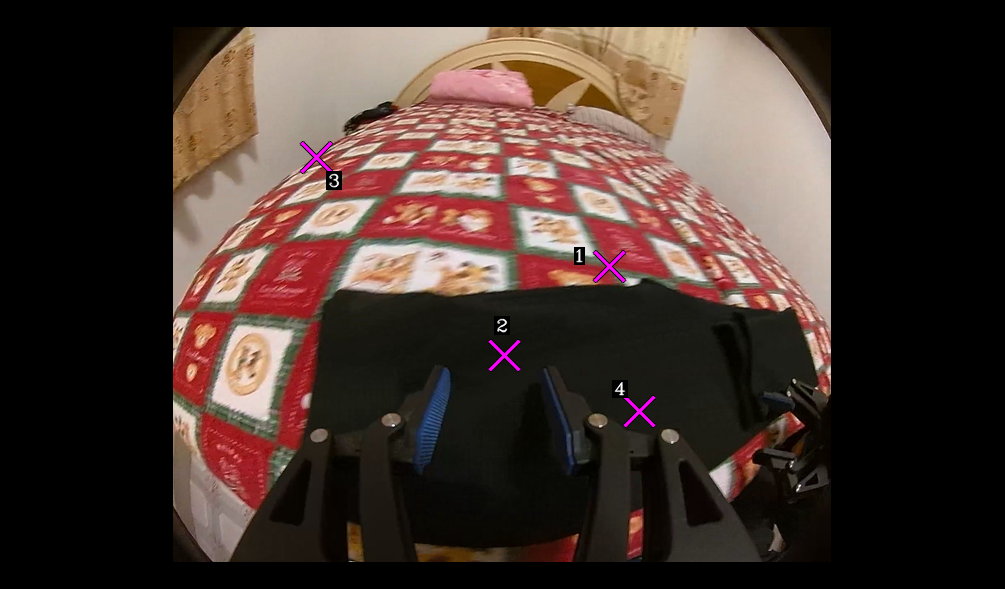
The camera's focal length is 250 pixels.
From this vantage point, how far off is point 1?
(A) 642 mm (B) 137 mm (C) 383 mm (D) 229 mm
D
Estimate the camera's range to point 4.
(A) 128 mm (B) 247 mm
A
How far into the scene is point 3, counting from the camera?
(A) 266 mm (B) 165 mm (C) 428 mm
C
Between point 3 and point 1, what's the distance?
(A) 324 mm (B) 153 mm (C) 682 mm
C
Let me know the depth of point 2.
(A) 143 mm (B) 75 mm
A
